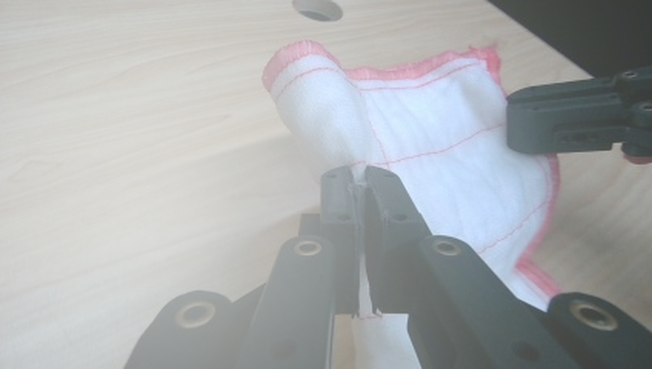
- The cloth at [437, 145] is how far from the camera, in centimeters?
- 13.6 centimetres
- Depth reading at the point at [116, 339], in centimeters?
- 13.3 centimetres
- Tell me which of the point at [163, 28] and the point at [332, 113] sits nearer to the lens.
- the point at [332, 113]
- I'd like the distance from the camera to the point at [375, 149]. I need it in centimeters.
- 11.3 centimetres
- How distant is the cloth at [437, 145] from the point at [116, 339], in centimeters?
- 15.1 centimetres
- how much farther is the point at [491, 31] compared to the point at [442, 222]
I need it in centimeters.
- 25.6 centimetres
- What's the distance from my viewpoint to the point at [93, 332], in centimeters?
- 13.2 centimetres
